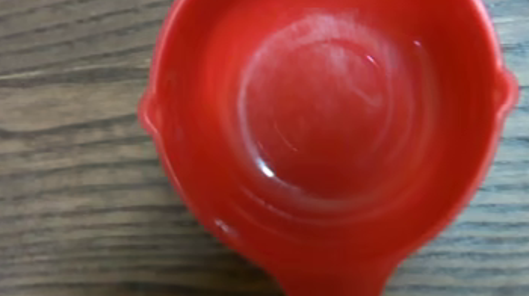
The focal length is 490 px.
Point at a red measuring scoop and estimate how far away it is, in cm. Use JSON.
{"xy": [327, 104], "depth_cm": 11.5}
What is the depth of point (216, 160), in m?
0.107
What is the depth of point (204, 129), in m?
0.105
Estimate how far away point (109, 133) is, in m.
0.122
